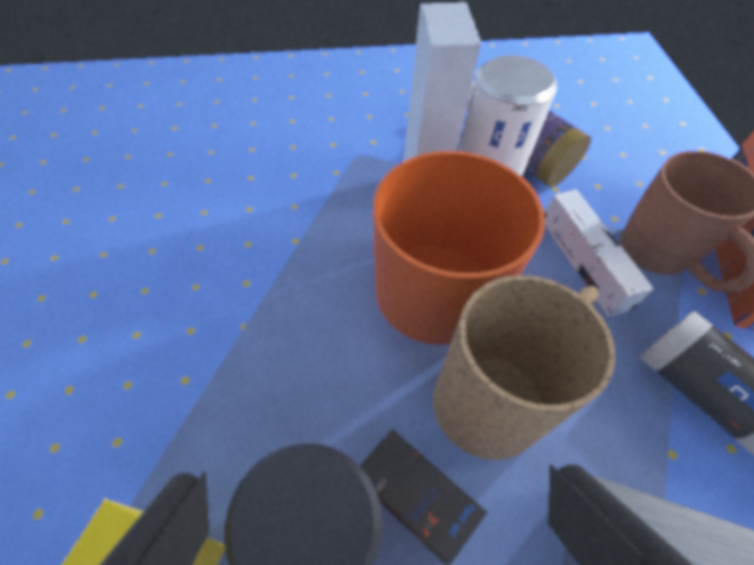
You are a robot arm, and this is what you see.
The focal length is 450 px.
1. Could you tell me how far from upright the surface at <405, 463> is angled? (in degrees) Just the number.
90
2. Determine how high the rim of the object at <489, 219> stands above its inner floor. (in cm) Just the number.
10
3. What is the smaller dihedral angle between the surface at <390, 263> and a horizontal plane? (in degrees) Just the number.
87
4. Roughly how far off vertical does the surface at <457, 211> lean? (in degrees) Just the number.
3
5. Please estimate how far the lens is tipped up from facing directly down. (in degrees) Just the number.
35
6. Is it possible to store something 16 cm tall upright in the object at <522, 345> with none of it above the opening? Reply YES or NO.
NO
